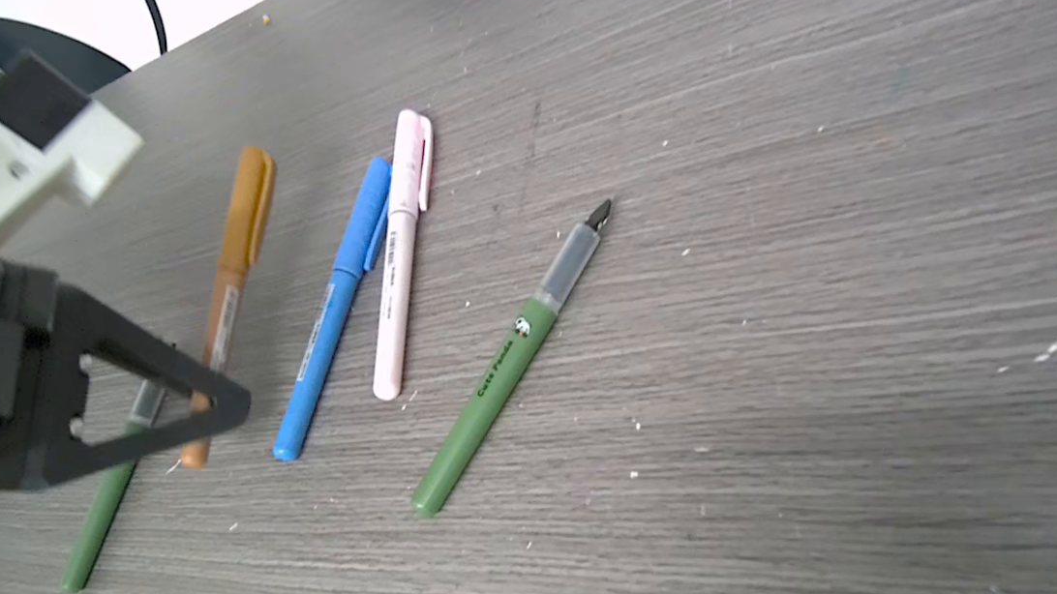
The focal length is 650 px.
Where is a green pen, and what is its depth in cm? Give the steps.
Position in the image: (533, 324)
Edge pixels: (422, 514), (605, 200)
Span in pixels = sqrt((605 - 422)^2 + (514 - 200)^2) = 363 px
Actual span ≈ 12.4 cm
Distance = focal length * actual span / span in pixels = 650 * 12.4 / 363 = 22.2 cm
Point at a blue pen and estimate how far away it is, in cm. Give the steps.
Position in the image: (359, 248)
Edge pixels: (283, 460), (389, 164)
Span in pixels = sqrt((389 - 283)^2 + (460 - 164)^2) = 314 px
Actual span ≈ 13.7 cm
Distance = focal length * actual span / span in pixels = 650 * 13.7 / 314 = 28.4 cm
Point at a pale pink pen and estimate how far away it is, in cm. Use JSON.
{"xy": [410, 179], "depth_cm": 29.9}
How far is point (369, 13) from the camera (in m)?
0.412
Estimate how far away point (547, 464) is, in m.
0.214
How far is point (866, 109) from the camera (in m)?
0.206
